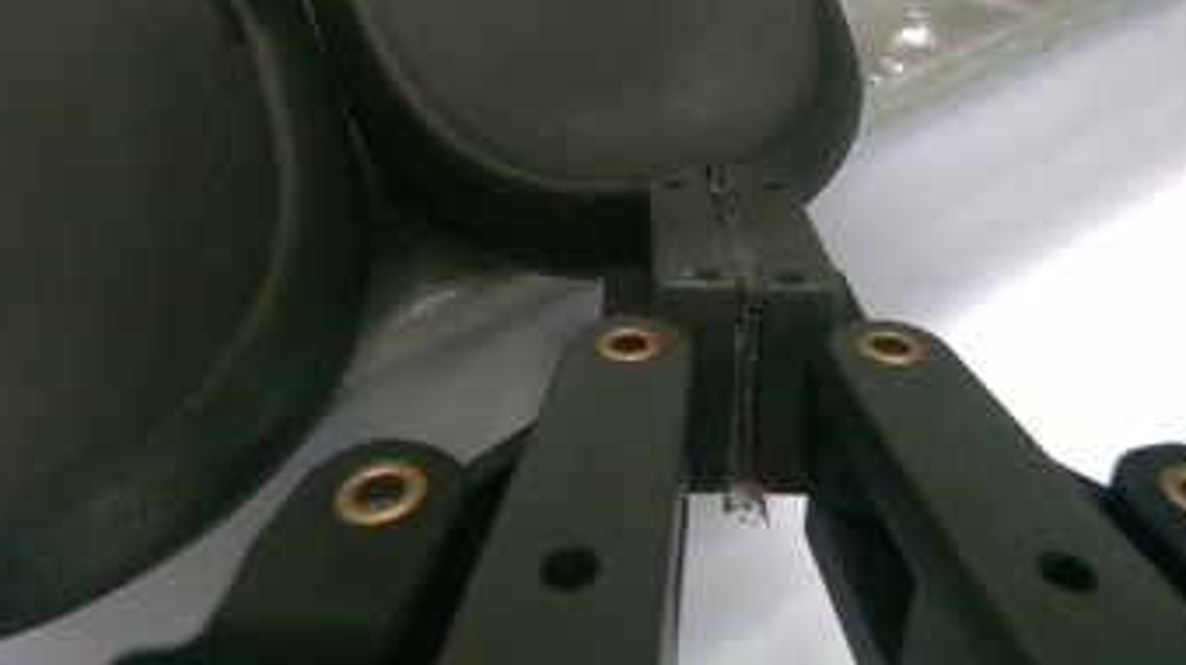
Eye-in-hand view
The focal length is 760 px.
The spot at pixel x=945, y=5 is 0 mm above the table.
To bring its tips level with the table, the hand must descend 27 mm.
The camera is 125 mm above the table.
